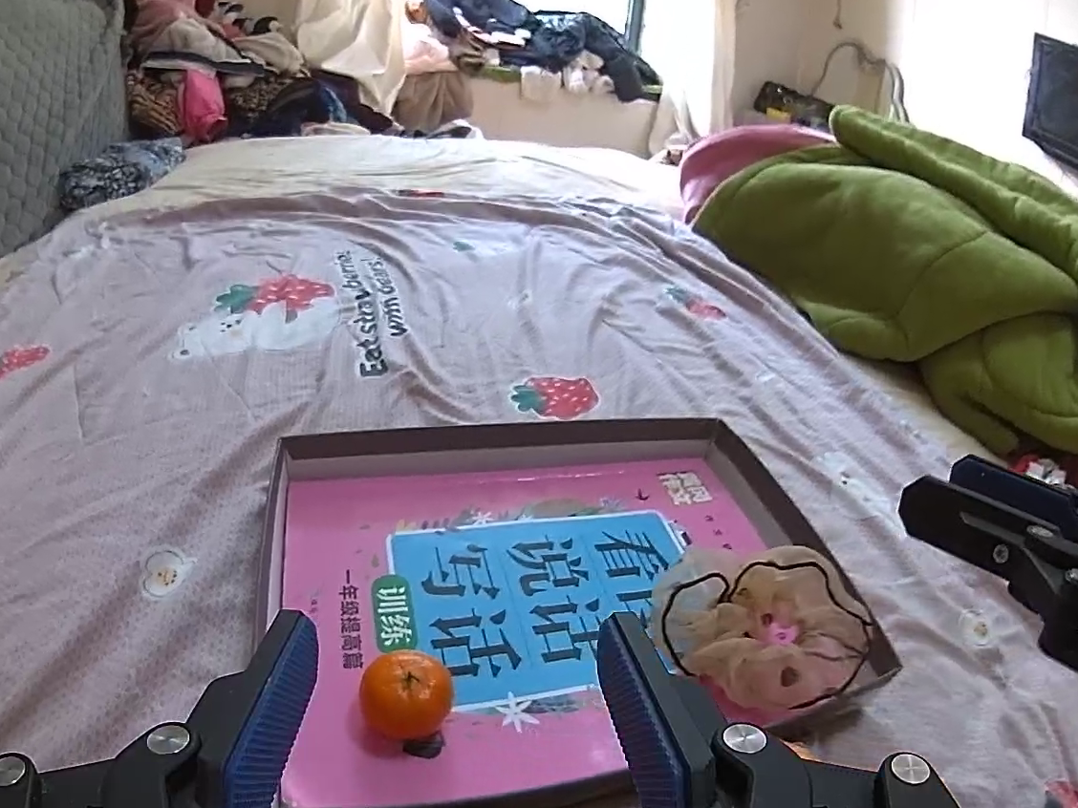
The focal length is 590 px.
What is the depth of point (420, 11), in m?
2.149
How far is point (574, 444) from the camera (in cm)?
38.5
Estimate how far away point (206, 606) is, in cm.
27.5
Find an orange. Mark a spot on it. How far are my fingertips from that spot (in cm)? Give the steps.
Where the fingertips would meet: at (462, 624), depth ≈ 13.1 cm
Orange: at (405, 688), depth ≈ 22.0 cm
Forward = object depth − fingertip depth = 22.0 − 13.1 = 8.9 cm
Right of the fingertips ≈ -2.2 cm
Down from the fingertips ≈ 5.1 cm
Distance = √(forward² + right² + down²) = √(8.9² + (-2.2)² + 5.1²) = 10.5 cm
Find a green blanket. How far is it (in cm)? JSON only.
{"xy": [883, 261], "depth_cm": 55.7}
